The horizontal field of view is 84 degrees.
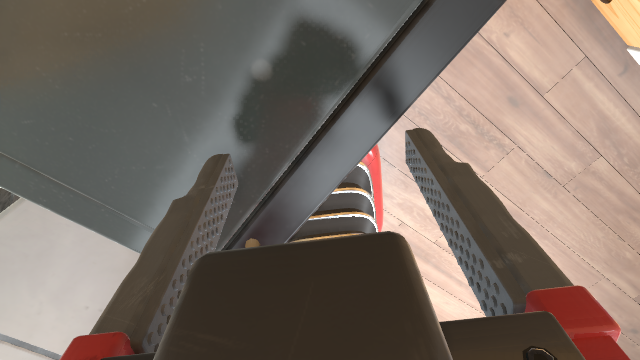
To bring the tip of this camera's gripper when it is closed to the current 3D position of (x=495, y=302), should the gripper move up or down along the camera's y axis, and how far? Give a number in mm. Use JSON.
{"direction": "down", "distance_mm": 40}

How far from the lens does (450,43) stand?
16.9cm

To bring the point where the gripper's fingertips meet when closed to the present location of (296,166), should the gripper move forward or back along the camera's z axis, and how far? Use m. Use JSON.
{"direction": "forward", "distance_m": 0.032}

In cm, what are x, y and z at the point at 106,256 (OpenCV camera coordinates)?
(-71.3, 25.5, 118.7)

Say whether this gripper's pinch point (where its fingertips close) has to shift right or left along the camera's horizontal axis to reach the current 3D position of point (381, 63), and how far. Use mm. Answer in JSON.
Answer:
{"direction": "right", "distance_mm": 31}

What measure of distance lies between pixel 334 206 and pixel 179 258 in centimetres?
108.6

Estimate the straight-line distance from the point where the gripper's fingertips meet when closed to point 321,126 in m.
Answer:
0.036

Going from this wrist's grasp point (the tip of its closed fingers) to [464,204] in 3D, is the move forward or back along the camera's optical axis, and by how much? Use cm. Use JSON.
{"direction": "back", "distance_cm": 6.1}

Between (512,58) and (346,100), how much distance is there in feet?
4.583

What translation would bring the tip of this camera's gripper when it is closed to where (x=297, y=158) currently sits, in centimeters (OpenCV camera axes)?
(-1.2, -0.2, 3.6)

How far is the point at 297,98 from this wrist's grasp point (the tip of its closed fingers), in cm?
3.4

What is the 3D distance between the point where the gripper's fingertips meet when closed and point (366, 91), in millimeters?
43

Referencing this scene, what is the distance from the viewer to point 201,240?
0.118 m

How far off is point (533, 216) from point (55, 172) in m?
1.889

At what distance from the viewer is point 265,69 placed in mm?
172

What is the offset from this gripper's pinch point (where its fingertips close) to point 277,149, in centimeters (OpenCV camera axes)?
(-2.3, -0.6, 2.4)

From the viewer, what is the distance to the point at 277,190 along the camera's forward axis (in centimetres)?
20.8

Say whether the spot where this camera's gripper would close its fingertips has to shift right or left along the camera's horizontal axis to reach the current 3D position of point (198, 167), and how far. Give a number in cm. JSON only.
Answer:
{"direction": "left", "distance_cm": 6.7}

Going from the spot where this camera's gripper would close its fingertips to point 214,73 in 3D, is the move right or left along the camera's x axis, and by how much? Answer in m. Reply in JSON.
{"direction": "left", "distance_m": 0.051}

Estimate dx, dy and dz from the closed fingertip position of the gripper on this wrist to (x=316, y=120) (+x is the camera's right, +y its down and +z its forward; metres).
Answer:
(-0.001, -0.020, 0.017)
